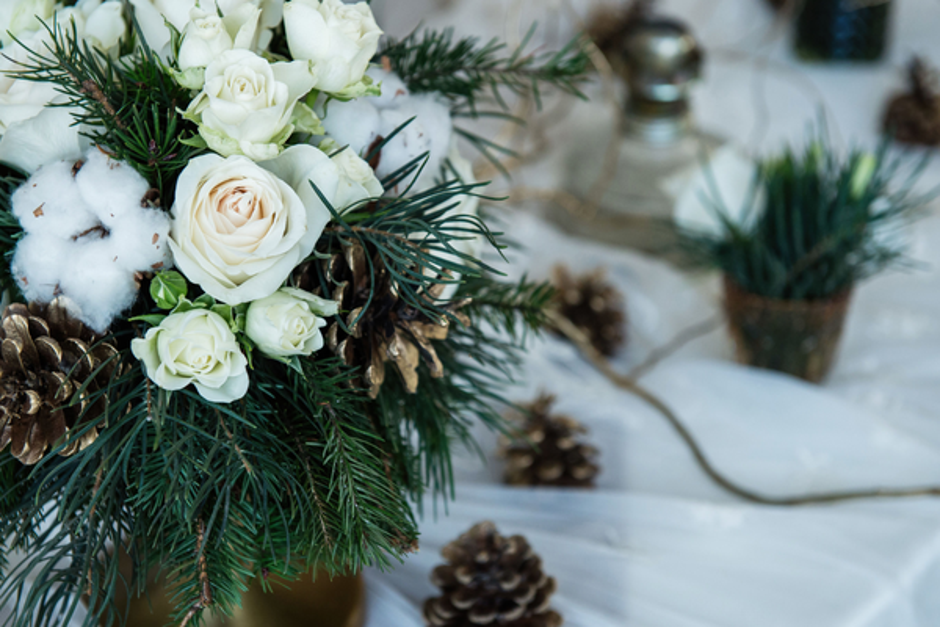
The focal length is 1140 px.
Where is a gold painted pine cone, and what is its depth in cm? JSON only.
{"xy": [378, 320], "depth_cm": 45.0}
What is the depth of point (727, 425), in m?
0.71
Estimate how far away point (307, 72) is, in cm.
41.4
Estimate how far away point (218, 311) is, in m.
0.41
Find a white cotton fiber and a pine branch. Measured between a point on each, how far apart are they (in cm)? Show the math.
White cotton fiber: at (88, 235), depth ≈ 41.3 cm
Pine branch: at (483, 68), depth ≈ 51.6 cm
Difference across the image ≈ 16.6 cm
Depth difference = 51.6 - 41.3 = 10.3 cm
Total distance = √(difference across the image² + depth difference²) = √(16.6² + 10.3²) = 19.5 cm
